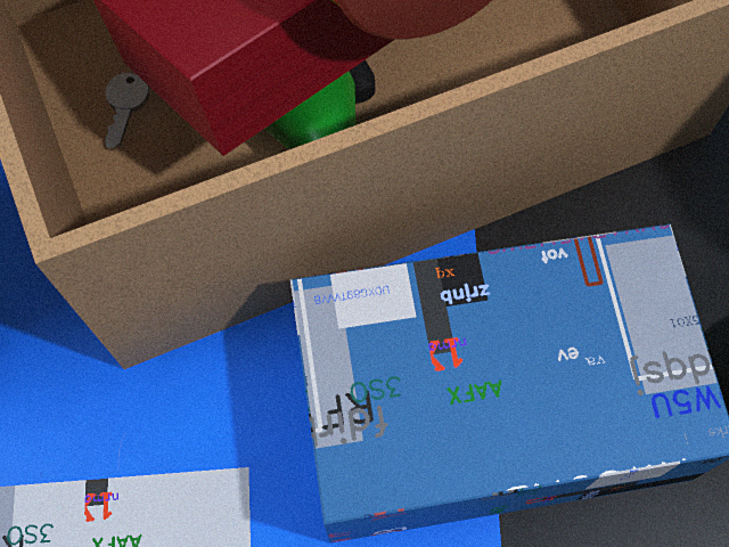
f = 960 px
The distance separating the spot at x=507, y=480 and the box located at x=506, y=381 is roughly 37 mm.
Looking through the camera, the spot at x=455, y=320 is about 370 mm away.
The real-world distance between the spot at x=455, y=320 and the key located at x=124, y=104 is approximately 205 mm.
